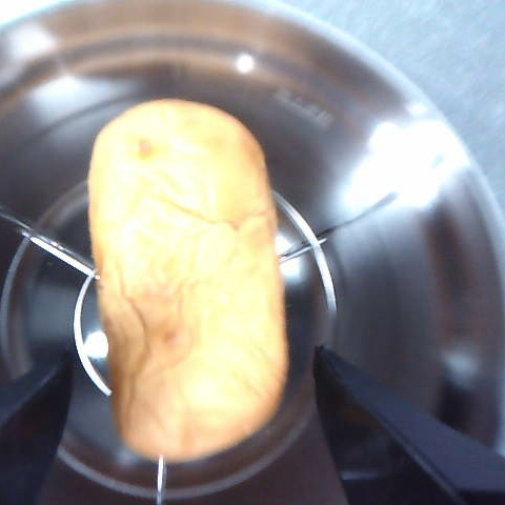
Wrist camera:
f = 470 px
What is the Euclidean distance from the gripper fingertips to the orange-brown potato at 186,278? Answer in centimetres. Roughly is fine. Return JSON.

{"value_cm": 3}

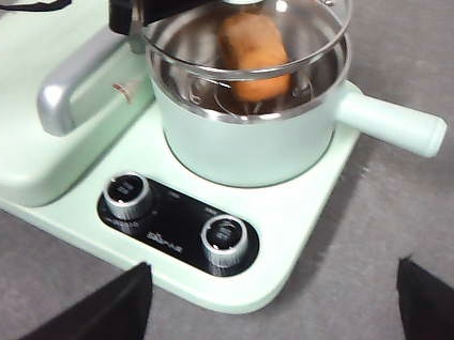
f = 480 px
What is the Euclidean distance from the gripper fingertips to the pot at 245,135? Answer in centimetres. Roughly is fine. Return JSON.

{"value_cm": 22}

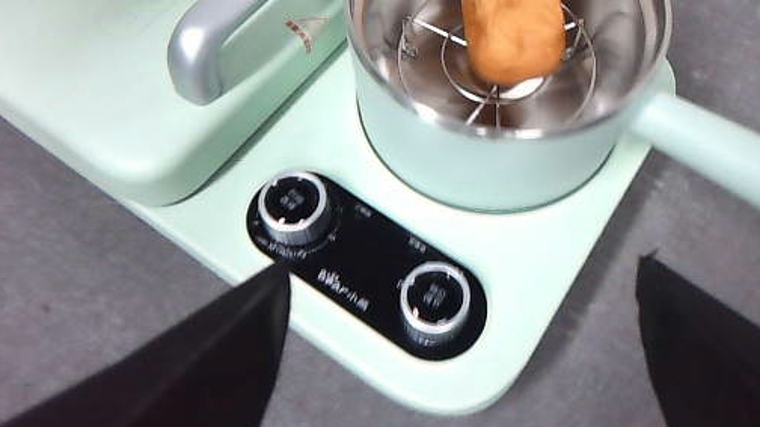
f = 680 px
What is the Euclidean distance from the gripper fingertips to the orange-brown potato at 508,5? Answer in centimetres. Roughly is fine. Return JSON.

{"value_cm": 22}

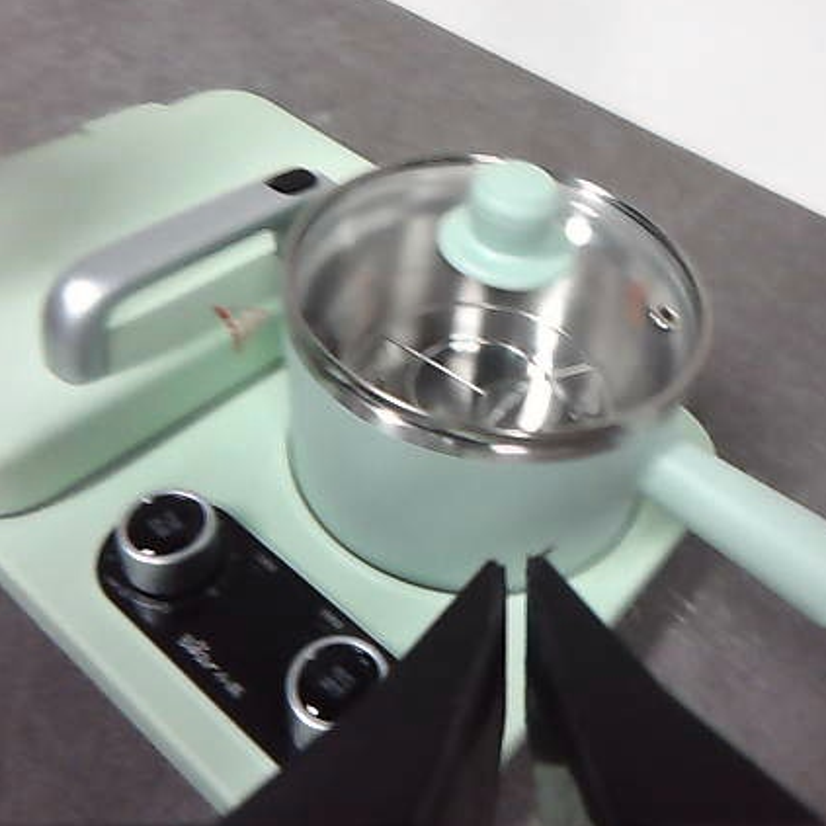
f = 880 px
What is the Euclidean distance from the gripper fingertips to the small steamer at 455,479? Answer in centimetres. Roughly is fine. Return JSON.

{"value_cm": 16}

